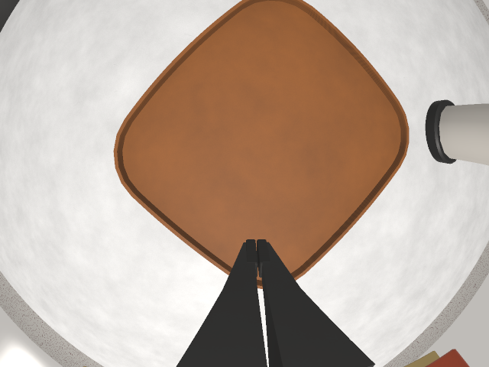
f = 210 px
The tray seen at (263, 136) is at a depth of 0.191 m.
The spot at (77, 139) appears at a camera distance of 0.184 m.
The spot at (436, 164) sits 0.209 m from the camera.
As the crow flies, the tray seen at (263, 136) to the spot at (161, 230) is 0.143 m.
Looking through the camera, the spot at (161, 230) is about 0.208 m away.
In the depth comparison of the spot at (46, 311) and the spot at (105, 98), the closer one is the spot at (105, 98).
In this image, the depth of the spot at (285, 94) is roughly 0.184 m.
